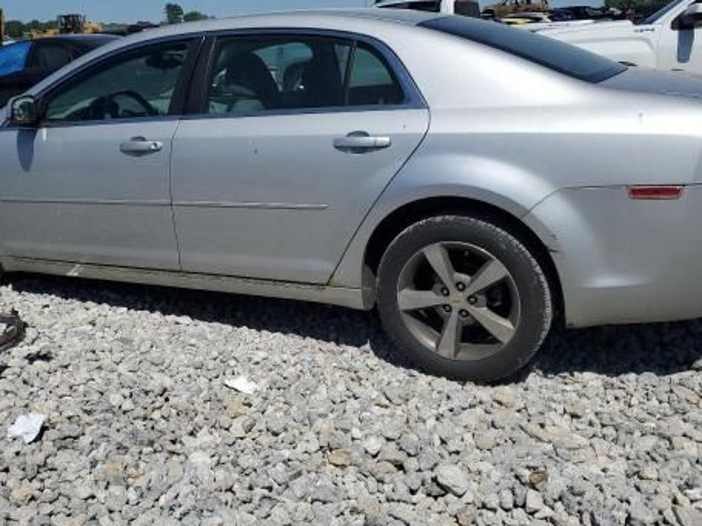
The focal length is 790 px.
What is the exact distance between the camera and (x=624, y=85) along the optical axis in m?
3.32

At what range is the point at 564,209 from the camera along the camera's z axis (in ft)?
10.2

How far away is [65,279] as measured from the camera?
5.01m

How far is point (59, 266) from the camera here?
4358 millimetres

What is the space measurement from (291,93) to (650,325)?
81.6 inches

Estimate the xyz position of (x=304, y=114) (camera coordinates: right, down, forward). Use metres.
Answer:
(-0.21, -0.67, 3.54)

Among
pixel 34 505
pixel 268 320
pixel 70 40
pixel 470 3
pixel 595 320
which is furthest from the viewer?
pixel 470 3

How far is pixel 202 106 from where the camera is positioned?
3794mm

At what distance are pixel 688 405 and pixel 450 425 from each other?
972 millimetres

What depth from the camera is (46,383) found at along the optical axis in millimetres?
3590

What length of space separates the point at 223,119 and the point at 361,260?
950 millimetres

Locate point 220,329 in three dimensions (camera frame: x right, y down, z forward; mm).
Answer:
(-682, 350, 4138)

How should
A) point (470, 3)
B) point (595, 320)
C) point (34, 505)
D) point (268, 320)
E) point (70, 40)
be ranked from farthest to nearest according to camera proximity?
1. point (470, 3)
2. point (70, 40)
3. point (268, 320)
4. point (595, 320)
5. point (34, 505)

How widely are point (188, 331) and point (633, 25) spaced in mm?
5829

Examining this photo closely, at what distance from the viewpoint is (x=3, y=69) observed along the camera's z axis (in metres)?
10.6

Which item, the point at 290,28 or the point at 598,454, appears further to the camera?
the point at 290,28

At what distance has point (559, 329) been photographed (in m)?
3.98

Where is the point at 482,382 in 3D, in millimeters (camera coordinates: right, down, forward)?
(558, 506, 3456)

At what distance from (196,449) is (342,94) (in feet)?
5.40

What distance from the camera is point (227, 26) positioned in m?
3.86

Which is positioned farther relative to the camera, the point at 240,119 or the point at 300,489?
the point at 240,119

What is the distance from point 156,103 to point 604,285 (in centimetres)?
230
